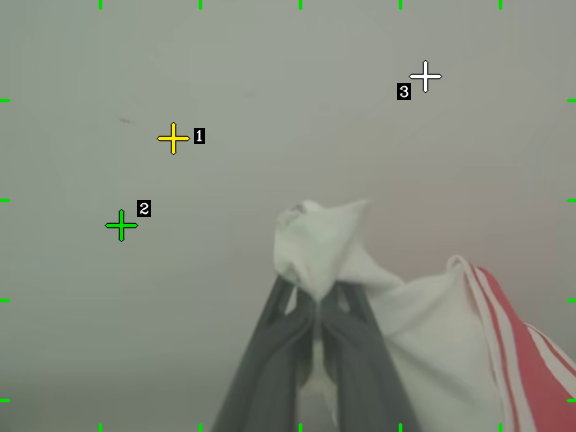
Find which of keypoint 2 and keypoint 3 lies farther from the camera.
Keypoint 2, it's more distant.
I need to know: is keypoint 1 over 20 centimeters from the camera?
Yes
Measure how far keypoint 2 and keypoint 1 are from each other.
8.1 centimeters
